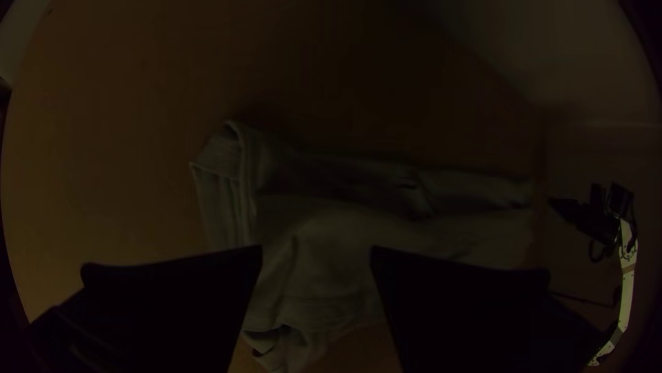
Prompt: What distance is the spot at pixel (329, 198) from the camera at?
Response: It's roughly 186 mm from the lens.

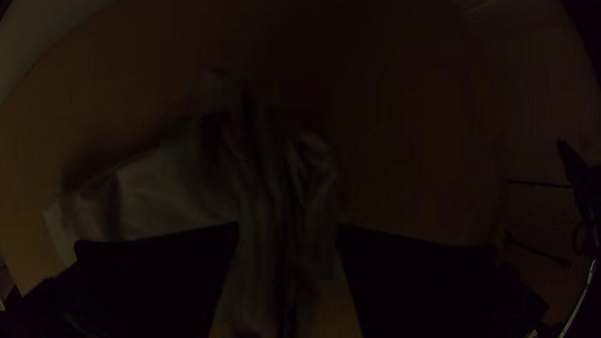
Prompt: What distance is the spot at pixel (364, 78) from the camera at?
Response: It's roughly 228 mm from the lens.

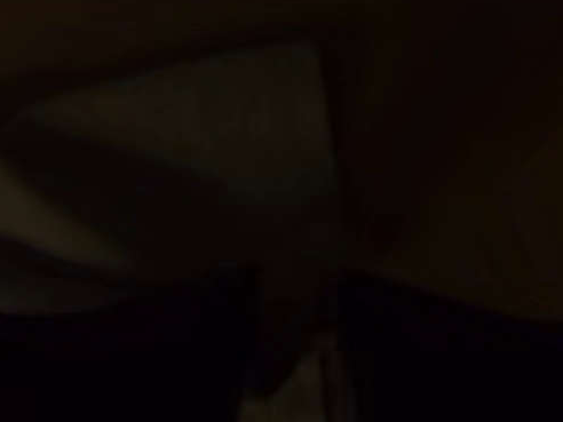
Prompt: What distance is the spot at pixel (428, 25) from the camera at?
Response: It's roughly 127 mm from the lens.

